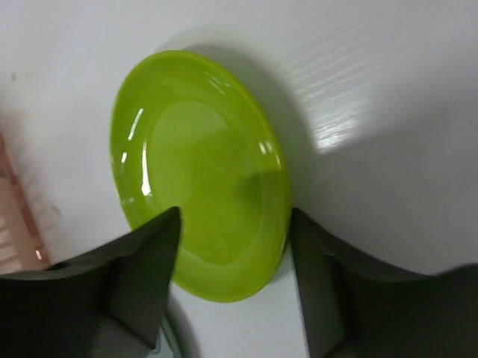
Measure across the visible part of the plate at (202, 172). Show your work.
Actual size ≈ 14.3 cm
Edge pixels: (155, 53), (245, 298)
Apparent size = sqrt((245 - 155)^2 + (298 - 53)^2) = 261 px
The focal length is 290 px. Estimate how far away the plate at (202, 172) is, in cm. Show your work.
Depth = focal length * actual size / apparent size = 290 * 14.3 / 261 = 15.9 cm
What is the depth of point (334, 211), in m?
0.13
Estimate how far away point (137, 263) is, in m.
0.09
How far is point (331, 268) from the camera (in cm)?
7.6
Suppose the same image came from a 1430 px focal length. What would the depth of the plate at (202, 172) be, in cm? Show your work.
Depth = focal length * actual size / apparent size = 1430 * 14.3 / 261 = 78.3 cm
